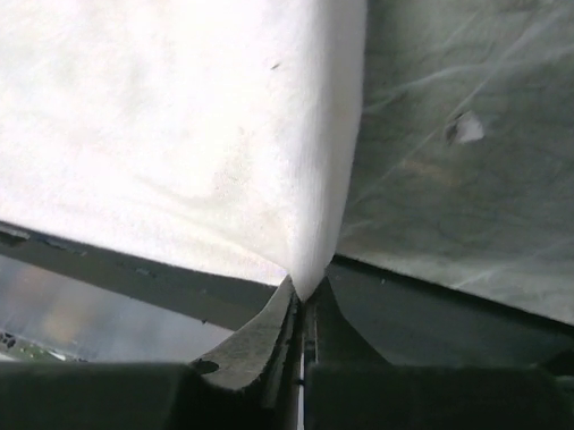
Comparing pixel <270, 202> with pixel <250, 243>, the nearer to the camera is pixel <270, 202>.
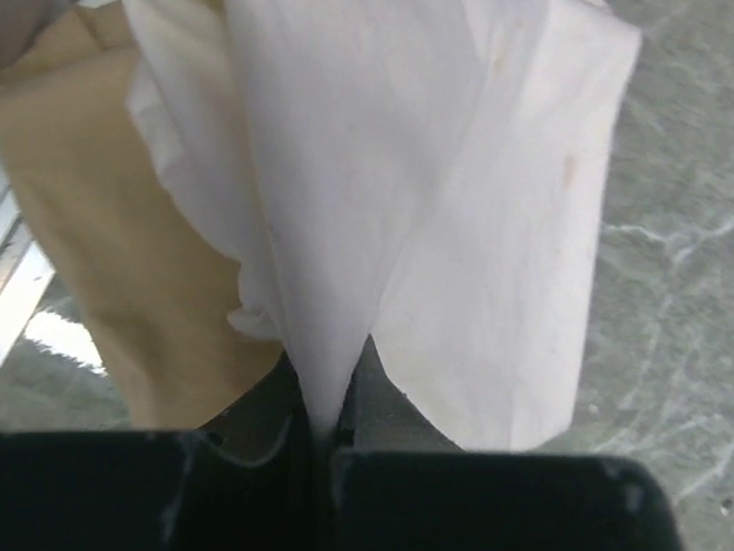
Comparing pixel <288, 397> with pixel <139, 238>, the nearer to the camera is pixel <288, 397>.
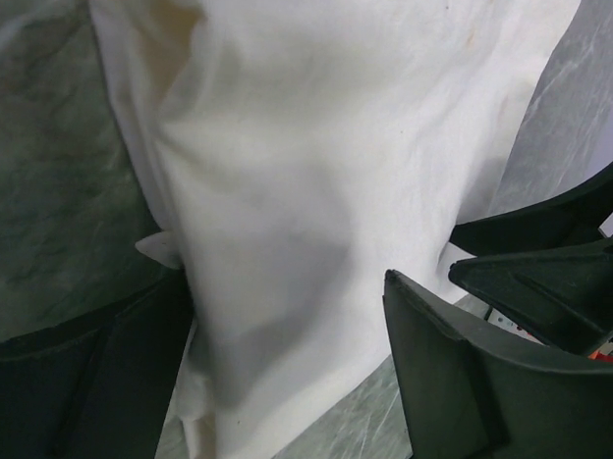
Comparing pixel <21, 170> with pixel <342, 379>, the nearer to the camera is pixel <21, 170>.
